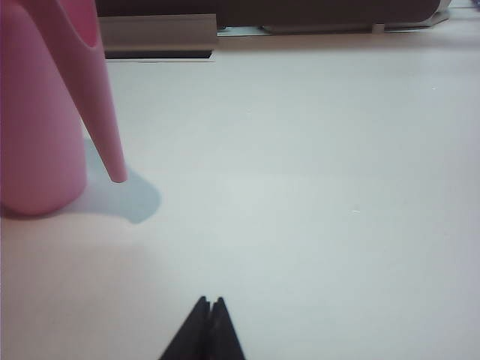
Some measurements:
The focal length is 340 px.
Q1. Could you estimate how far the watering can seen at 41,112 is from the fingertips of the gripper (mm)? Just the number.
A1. 220

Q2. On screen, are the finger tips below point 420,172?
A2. yes

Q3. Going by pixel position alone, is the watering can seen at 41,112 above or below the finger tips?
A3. above

